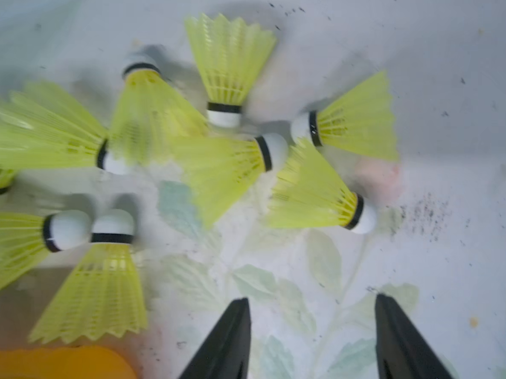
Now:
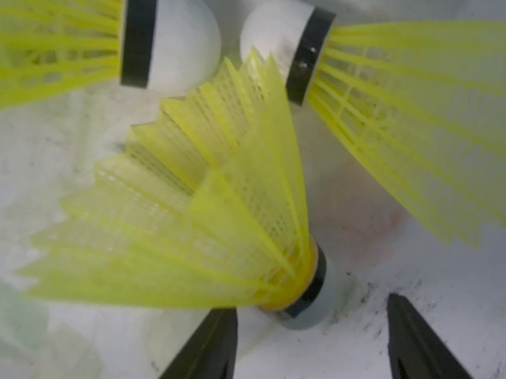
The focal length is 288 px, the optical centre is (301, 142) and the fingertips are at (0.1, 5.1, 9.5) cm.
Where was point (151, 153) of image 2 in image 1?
[280, 194]
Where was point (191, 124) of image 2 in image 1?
[288, 176]
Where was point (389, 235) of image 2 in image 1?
[397, 178]
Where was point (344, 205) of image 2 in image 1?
[367, 175]
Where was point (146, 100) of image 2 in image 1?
[272, 176]
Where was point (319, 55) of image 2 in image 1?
[317, 126]
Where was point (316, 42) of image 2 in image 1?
[313, 123]
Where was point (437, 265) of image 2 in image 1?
[434, 180]
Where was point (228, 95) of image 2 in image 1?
[296, 157]
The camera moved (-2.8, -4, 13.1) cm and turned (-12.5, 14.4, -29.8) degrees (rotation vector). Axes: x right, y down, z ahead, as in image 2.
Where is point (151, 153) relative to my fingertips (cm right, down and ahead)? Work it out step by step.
Match in image 1: (280, 194)
Lens distortion: small, but non-square pixels can throw off triangulation
Estimated depth ~ 9.0 cm
Right of the camera = (x - centre x) * depth / focal length = (151 - 301) * 9.0 / 288 = -4.7 cm
Down from the camera = (y - centre y) * depth / focal length = (153 - 142) * 9.0 / 288 = 0.3 cm
Offset = (right, down, depth) - fingertips = (-4.7, 0.3, 9.0) - (0.1, 5.1, 9.5) = (-4.8, -4.8, -0.5) cm
Is that point where the fingertips would close? no
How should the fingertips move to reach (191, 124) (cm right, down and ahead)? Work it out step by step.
Match in image 1: (288, 176)
Lens distortion: small, but non-square pixels can throw off triangulation
Estimated depth ~ 8.9 cm
Right of the camera = (x - centre x) * depth / focal length = (191 - 301) * 8.9 / 288 = -3.4 cm
Down from the camera = (y - centre y) * depth / focal length = (124 - 142) * 8.9 / 288 = -0.6 cm
Offset = (right, down, depth) - fingertips = (-3.4, -0.6, 8.9) - (0.1, 5.1, 9.5) = (-3.5, -5.7, -0.6) cm
Is that point where the fingertips would close? no
